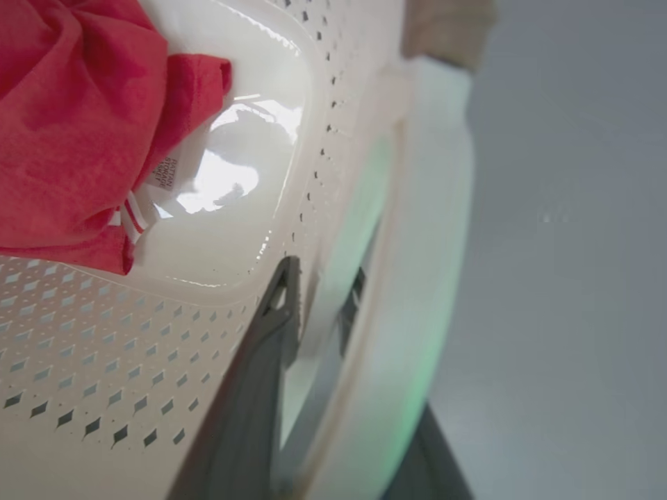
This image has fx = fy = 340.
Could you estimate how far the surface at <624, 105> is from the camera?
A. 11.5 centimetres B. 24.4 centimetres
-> B. 24.4 centimetres
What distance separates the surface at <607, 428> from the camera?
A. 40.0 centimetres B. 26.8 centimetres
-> B. 26.8 centimetres
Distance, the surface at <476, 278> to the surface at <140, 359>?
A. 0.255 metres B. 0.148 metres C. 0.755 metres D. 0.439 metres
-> A. 0.255 metres
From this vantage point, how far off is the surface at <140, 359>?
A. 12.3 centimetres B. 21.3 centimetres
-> B. 21.3 centimetres
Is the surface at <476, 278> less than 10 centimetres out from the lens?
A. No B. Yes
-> A. No
